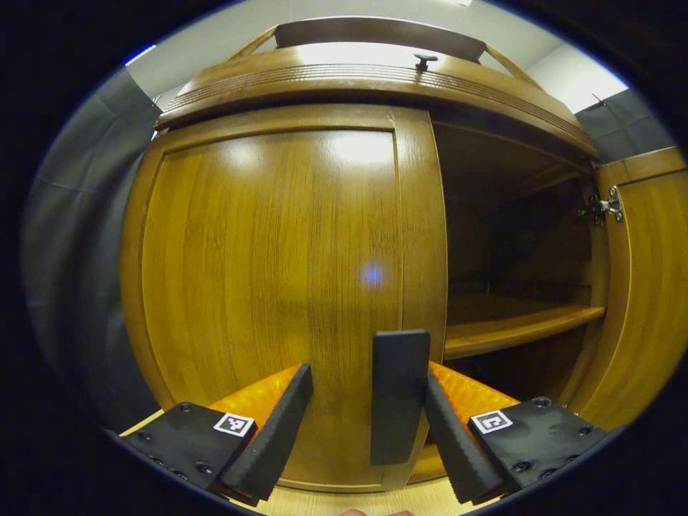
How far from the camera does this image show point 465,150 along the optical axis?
194 millimetres

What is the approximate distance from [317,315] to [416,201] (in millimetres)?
109

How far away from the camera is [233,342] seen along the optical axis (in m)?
0.14

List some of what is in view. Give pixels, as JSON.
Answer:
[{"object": "metal hinge", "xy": [605, 208]}]

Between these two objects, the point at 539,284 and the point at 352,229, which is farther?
the point at 539,284

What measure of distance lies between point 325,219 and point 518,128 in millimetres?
227

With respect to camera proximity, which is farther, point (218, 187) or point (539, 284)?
point (539, 284)

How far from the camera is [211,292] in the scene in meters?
0.14

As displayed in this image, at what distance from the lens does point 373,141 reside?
147 mm

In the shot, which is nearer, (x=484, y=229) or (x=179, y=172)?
(x=179, y=172)

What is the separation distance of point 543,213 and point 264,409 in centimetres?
46.9

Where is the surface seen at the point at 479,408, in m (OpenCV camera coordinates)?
(0.060, 0.078, 0.069)

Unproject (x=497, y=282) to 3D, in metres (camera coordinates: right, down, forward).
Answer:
(0.354, 0.062, 0.442)

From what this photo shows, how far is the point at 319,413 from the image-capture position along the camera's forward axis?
135 mm

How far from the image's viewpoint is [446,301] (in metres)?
0.14

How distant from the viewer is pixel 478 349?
156 millimetres

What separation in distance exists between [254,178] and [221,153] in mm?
46

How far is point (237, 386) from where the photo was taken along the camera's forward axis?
0.14 metres
